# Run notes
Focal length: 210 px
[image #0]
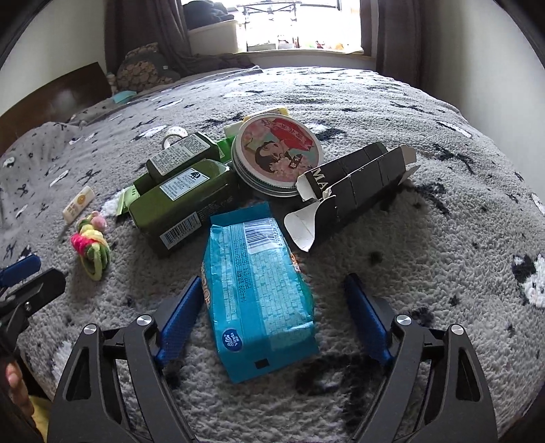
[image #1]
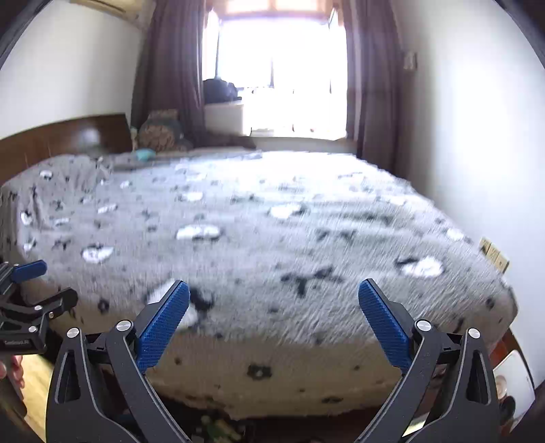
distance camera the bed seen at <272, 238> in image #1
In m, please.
Approximately 0.383 meters
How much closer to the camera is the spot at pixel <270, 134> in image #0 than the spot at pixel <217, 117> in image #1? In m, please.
1.545 meters
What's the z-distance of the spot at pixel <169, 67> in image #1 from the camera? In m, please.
Approximately 1.356 meters
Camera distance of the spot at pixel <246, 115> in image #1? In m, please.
Approximately 1.766 meters
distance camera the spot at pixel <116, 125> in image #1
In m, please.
Approximately 1.310 meters
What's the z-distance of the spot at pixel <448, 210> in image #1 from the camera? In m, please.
Approximately 1.079 meters
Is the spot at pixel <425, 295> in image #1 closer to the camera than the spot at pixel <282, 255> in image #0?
Nope
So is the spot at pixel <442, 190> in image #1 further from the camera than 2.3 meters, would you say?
Nope
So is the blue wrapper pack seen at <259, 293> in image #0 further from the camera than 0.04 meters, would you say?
Yep
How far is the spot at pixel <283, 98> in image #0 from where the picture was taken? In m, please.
Approximately 0.366 meters
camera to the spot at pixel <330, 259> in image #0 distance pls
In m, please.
Approximately 0.114 meters
